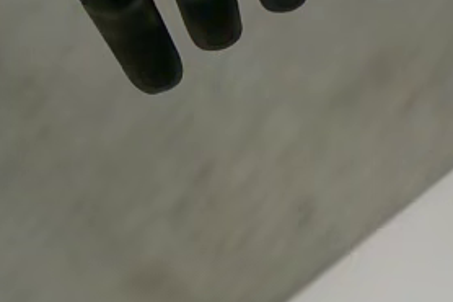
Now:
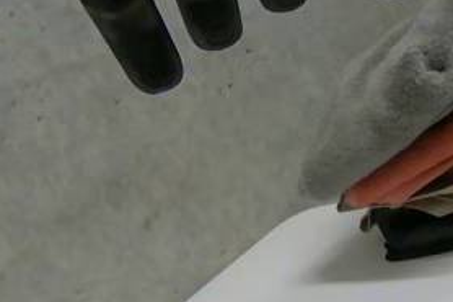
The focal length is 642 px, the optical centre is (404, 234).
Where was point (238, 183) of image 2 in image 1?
out of view
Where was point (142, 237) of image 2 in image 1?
[408, 112]
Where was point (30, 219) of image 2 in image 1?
[316, 93]
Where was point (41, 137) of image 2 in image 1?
[324, 18]
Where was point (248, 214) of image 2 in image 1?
out of view
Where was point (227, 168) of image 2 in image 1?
out of view
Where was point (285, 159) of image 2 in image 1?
out of view
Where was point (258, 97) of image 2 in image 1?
out of view
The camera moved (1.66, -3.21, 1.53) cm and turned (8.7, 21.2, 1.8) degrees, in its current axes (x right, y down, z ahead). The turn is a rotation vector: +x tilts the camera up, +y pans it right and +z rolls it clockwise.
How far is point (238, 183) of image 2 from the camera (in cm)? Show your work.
Same point in image 1: out of view, so can't triangulate
Estimated depth ≈ 90.7 cm
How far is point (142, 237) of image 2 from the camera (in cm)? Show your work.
Same point in image 1: (408, 112)
Lens distortion: small
Without the rotation = (408, 112) rotated by (-8.7, -21.2, -1.8) degrees = (159, 211)
Shift in y = 211 - 237 = -26 px
Pixels from centre = 211 - 234 = -23 px
Depth = (focal length · move down - pixels from centre · move ahead) / shift = (642 · (-3.21) - (-23) · 1.53) / (-26) = (-2060.82 - (-35.19)) / (-26) = -2025.63 / (-26) = 77.9 cm
